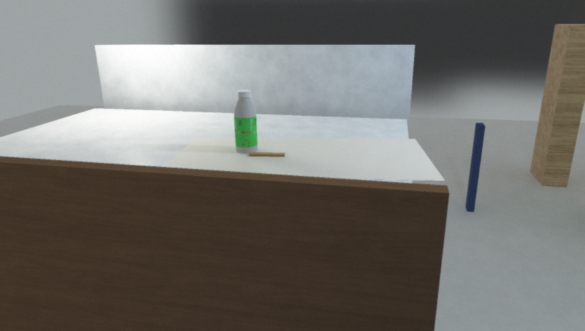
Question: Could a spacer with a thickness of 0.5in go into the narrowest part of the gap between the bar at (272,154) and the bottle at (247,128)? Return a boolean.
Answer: false

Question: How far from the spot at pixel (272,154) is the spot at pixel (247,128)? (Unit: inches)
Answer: approximately 3.3in

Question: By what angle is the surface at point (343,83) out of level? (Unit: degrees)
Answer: approximately 90 degrees

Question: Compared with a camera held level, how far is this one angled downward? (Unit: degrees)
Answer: approximately 19 degrees

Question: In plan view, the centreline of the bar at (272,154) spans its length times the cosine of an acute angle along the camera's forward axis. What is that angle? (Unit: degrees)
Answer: approximately 84 degrees

